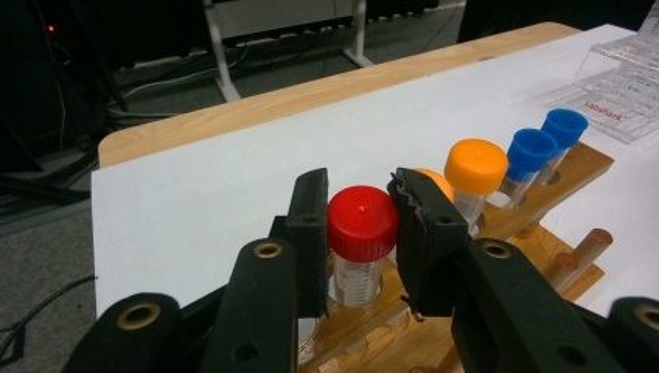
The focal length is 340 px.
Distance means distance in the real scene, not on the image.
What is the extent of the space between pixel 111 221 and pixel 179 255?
7.3 centimetres

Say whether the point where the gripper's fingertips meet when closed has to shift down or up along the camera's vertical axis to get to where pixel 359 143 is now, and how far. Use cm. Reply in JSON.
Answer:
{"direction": "up", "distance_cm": 5.1}

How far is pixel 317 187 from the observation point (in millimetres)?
90

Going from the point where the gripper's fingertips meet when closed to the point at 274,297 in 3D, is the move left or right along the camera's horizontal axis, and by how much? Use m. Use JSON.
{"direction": "left", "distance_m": 0.019}

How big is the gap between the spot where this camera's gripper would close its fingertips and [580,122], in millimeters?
114

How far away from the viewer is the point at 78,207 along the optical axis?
1145 millimetres

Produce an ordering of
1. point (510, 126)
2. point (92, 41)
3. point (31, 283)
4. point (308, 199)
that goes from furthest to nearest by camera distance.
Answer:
point (92, 41), point (31, 283), point (510, 126), point (308, 199)

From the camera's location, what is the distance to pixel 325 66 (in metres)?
1.875

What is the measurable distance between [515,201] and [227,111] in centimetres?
35.8

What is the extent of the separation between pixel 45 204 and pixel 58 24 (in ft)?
2.015

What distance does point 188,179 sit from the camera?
0.303 metres

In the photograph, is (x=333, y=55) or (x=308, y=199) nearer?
(x=308, y=199)

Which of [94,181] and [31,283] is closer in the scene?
[94,181]

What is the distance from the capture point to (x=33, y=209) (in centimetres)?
113.9

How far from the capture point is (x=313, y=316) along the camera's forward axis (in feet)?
0.266

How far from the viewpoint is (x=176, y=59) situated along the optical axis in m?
1.937

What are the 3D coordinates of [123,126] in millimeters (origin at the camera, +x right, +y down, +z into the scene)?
(-892, -262, 1452)

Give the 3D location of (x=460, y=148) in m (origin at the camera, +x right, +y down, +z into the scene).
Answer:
(0.049, -0.015, 0.127)

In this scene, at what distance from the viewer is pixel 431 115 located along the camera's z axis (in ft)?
1.234

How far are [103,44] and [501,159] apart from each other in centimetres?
215.0

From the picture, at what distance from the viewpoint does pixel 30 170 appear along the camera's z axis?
110.6 cm

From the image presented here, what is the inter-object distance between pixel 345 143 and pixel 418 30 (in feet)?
7.414

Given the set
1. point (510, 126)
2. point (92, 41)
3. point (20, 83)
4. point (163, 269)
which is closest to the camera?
point (163, 269)

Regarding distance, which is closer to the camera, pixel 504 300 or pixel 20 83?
pixel 504 300

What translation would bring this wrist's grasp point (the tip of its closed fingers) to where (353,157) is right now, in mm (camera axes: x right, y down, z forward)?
(13, -35, 209)

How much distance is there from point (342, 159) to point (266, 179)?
0.074 m

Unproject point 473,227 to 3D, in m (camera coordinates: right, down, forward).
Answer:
(0.064, 0.018, 0.150)
